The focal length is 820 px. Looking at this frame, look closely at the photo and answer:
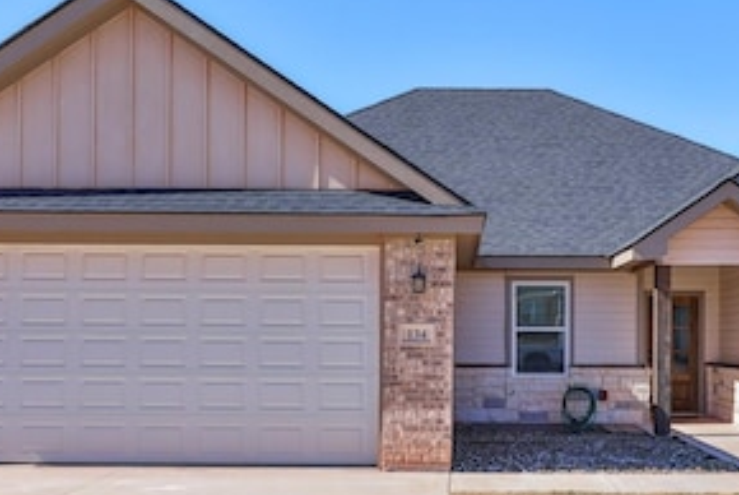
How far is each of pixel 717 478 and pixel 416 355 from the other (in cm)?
387

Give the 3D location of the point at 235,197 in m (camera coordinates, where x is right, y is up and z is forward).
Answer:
(-1.59, 0.57, 10.35)

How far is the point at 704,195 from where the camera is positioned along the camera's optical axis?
12.4m

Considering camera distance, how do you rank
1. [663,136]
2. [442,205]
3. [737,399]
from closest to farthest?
[442,205]
[737,399]
[663,136]

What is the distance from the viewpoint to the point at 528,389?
47.0 ft

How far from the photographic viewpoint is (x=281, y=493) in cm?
860

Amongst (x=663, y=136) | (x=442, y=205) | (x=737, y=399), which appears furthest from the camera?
(x=663, y=136)

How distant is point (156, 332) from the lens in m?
10.5

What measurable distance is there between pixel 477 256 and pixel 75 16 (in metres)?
6.71

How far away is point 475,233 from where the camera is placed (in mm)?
9882

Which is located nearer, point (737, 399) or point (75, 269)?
point (75, 269)

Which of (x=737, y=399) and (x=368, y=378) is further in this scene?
(x=737, y=399)

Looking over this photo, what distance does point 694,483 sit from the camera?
887 cm

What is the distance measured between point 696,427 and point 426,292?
7329 millimetres

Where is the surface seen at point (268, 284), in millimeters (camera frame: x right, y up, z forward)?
(-1214, -489, 10404)

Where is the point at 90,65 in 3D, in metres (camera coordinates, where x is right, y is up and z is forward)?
(-3.42, 2.23, 10.93)

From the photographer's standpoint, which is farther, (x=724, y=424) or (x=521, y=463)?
(x=724, y=424)

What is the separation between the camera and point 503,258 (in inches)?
537

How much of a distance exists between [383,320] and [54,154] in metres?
4.66

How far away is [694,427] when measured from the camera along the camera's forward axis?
14255mm

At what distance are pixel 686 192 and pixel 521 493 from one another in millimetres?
8994

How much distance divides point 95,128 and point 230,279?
2.57 meters

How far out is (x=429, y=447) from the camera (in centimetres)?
984
